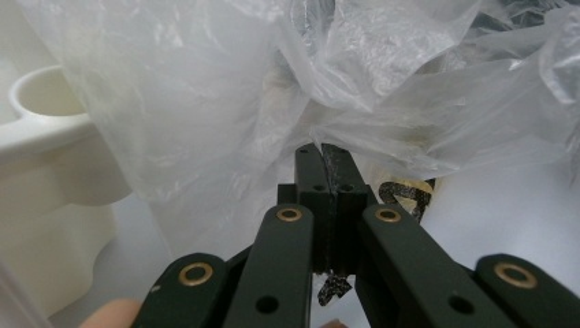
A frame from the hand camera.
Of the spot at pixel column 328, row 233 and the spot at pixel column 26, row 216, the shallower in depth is the spot at pixel column 328, row 233.
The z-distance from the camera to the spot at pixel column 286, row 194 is 93 millimeters.
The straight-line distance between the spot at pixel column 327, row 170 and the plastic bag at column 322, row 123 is 32 millimeters.
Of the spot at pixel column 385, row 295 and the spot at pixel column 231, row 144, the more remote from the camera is the spot at pixel column 231, row 144.
